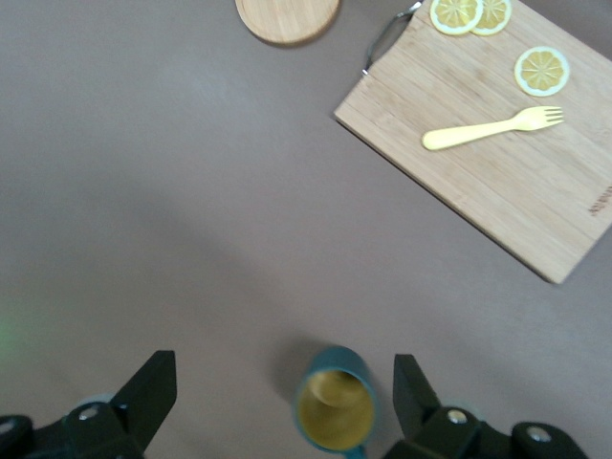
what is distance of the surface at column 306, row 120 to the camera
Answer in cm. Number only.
47.4
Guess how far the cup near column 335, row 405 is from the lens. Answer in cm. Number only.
43.3
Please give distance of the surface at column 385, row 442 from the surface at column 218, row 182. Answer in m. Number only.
0.384
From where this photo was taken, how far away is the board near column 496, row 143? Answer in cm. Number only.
43.0
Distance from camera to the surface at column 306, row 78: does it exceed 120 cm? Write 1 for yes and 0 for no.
0
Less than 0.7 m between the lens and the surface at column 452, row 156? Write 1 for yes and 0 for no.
1
